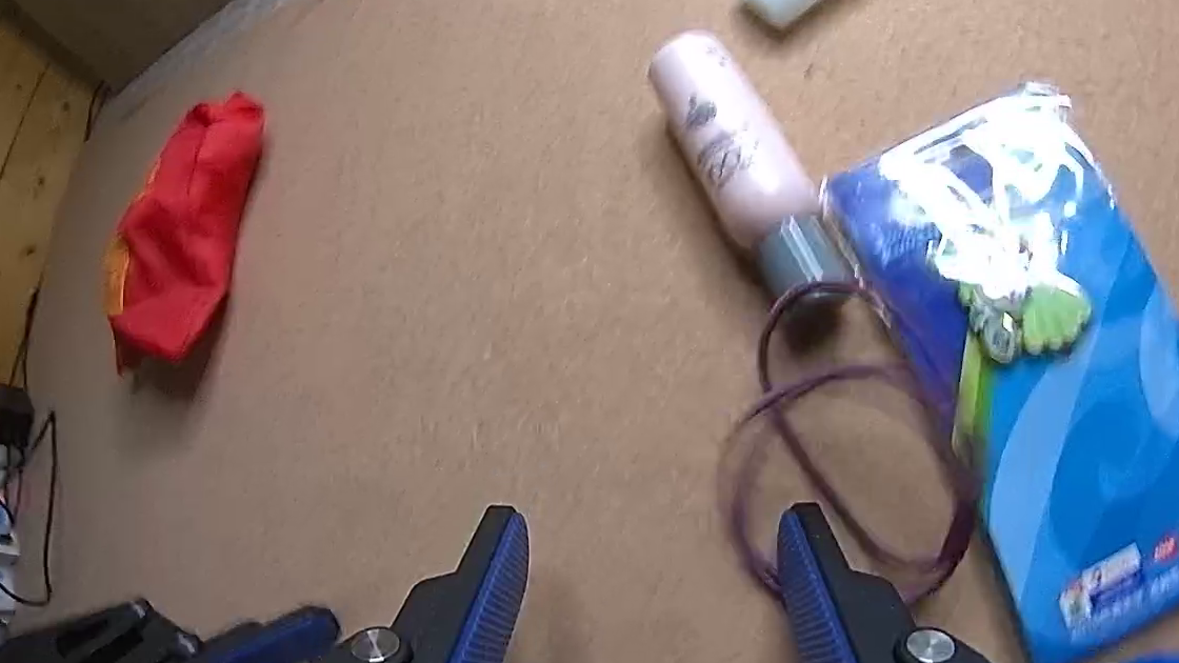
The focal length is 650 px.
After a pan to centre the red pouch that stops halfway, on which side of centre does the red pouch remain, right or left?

left

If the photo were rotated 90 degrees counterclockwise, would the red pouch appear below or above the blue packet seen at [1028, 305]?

below

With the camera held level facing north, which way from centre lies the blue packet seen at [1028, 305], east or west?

east

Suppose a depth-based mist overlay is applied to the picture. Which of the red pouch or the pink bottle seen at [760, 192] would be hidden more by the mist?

the red pouch

